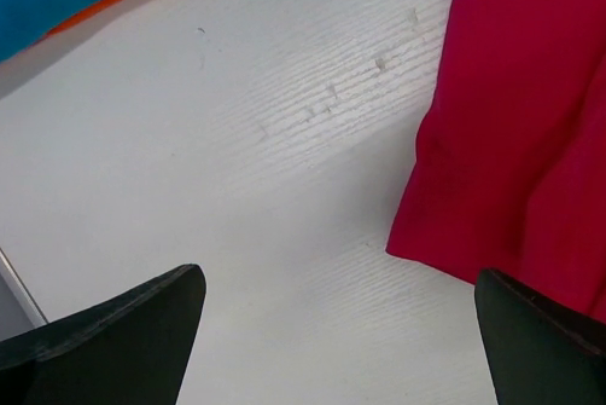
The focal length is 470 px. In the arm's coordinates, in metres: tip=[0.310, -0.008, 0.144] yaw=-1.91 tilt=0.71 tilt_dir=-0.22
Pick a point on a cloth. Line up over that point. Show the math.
Cloth: pixel (582, 166)
Where the gripper would land: (369, 212)
Offset right in the image: about 0.113 m
Offset up in the image: about 0.029 m
Image right, in the arm's axes = (cos(yaw), sin(yaw)) = (cos(-1.91), sin(-1.91)) = (-0.333, -0.943)
Image up, in the arm's axes = (-sin(yaw), cos(yaw)) = (0.943, -0.333)
Move = offset right * image right + offset up * image up = 0.113 * (-0.333, -0.943) + 0.029 * (0.943, -0.333) = (-0.010, -0.116) m
New position = tip + move = (0.310, -0.008) + (-0.010, -0.116) = (0.300, -0.124) m
Length of the move = sqrt((-0.010)^2 + (-0.116)^2) = 0.116 m
Lined up before the move (within 0.02 m)? 0.116 >= 0.02, so no
